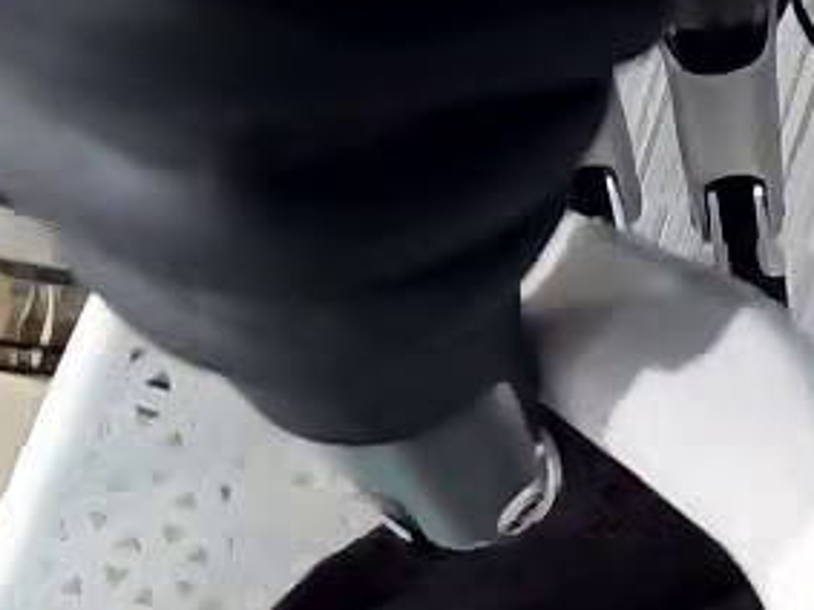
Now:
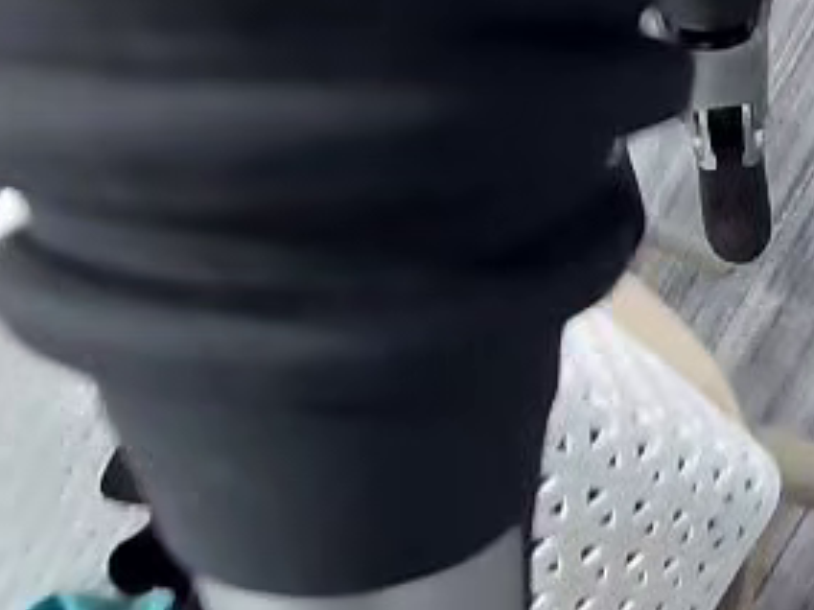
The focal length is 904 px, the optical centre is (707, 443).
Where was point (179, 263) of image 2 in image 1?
on the gripper
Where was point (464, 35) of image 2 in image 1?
on the gripper
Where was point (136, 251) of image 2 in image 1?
on the gripper
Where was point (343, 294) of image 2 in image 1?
on the gripper
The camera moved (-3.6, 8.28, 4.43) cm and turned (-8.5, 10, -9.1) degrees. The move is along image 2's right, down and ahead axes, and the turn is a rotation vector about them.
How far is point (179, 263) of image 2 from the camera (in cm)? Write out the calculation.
Match in image 1: it moves with the camera, so can't triangulate
Estimated depth ~ 5.4 cm
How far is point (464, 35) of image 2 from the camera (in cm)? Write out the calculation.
Match in image 1: it moves with the camera, so can't triangulate
Estimated depth ~ 4.9 cm
